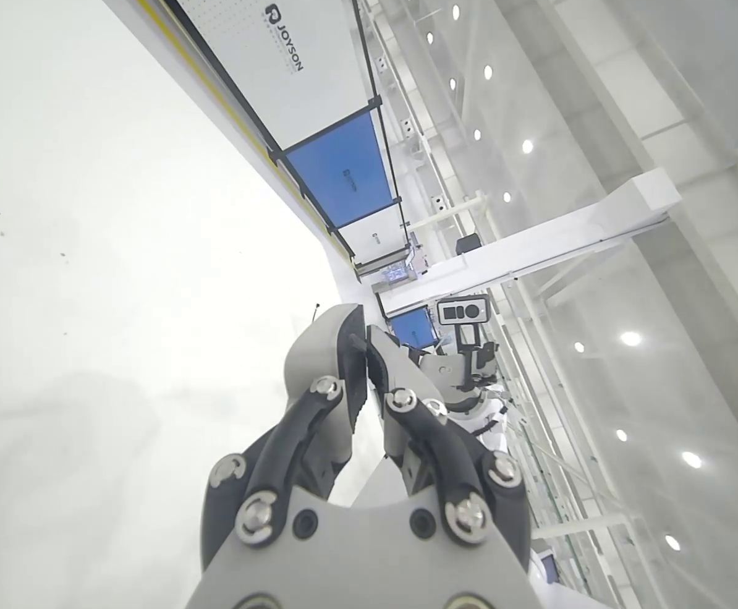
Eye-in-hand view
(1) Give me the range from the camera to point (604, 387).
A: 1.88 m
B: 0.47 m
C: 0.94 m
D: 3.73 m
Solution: D
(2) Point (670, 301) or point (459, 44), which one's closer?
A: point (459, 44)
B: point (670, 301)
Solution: B
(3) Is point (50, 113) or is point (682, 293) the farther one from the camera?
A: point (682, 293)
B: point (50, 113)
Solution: A
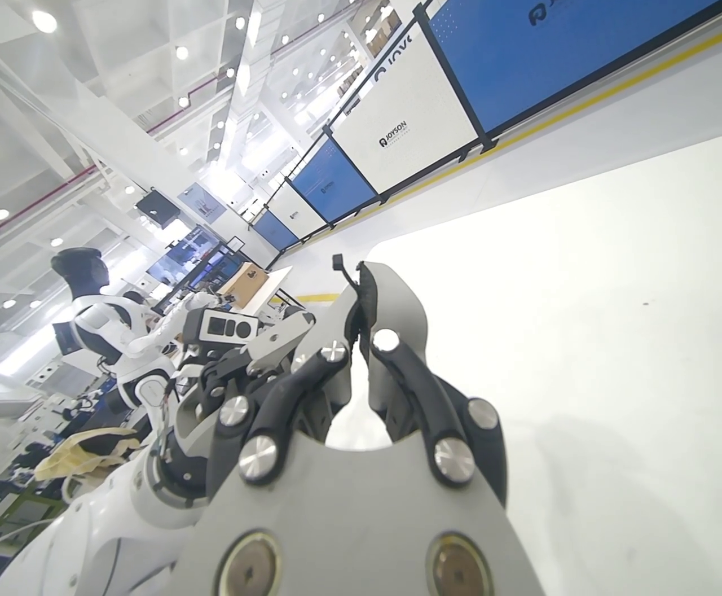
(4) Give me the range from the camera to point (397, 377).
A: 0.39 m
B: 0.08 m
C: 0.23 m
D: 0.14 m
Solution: B
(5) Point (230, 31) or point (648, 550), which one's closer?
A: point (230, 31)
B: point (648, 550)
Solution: B
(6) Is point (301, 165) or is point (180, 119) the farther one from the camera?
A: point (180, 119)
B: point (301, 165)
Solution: A
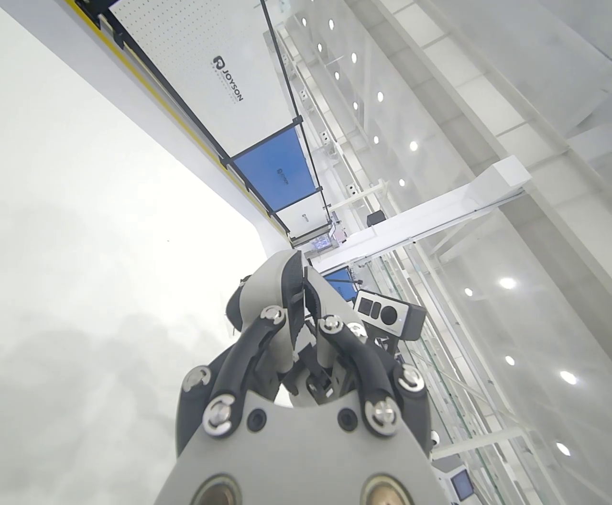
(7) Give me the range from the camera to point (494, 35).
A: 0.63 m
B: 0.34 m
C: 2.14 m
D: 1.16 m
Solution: C
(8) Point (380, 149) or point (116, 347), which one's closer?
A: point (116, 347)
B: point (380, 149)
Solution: A
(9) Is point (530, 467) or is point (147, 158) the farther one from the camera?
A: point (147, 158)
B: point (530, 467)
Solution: B
